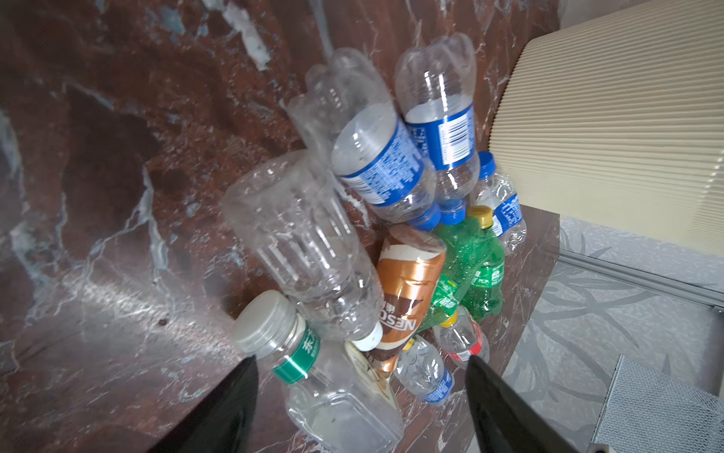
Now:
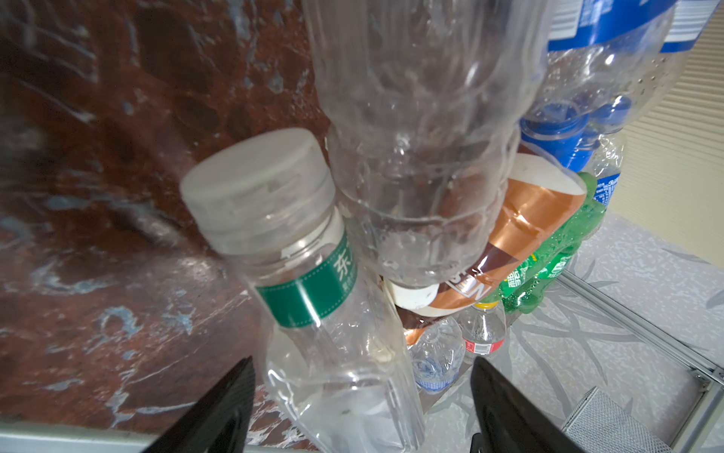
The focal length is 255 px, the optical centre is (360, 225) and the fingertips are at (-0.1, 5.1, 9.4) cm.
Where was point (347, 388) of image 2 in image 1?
[329, 405]
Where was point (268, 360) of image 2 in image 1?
[288, 403]
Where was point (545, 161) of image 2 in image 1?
[408, 246]
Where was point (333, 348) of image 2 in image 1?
[316, 386]
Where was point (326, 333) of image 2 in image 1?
[311, 378]
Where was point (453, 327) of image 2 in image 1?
[427, 347]
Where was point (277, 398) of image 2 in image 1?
[298, 423]
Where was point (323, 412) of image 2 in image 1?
[322, 422]
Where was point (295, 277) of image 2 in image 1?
[287, 357]
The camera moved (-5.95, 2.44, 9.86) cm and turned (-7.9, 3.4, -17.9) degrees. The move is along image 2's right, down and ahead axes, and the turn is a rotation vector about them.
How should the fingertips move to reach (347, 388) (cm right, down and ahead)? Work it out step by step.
Same point in image 1: (329, 405)
Lens distortion: small
Without the rotation = (329, 405) rotated by (7.9, -3.4, 17.9) degrees = (271, 341)
Shift in x = 271 - 347 = -76 px
Pixels from centre = 271 - 360 = -89 px
Depth = (focal length * move right - pixels from centre * move ahead) / shift = (255 * (-5.95) - (-89) * 9.86) / (-76) = (-1517.25 - (-877.54)) / (-76) = -639.71 / (-76) = 8.4 cm
Right of the camera: about -0.4 cm
Down from the camera: about 5.0 cm
From the fingertips = (right, down, depth) - fingertips = (-0.4, 5.0, 8.4) - (-0.1, 5.1, 9.4) = (-0.3, -0.1, -1.0) cm
Would the fingertips close on that exact spot? yes
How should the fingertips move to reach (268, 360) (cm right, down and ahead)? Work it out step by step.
Same point in image 1: (288, 403)
Lens distortion: small, but non-square pixels can throw off triangulation
Estimated depth: about 9.2 cm
Right of the camera: about -3.4 cm
Down from the camera: about 4.6 cm
From the fingertips = (right, down, depth) - fingertips = (-3.4, 4.6, 9.2) - (-0.1, 5.1, 9.4) = (-3.3, -0.5, -0.2) cm
Would the fingertips close on that exact spot? maybe
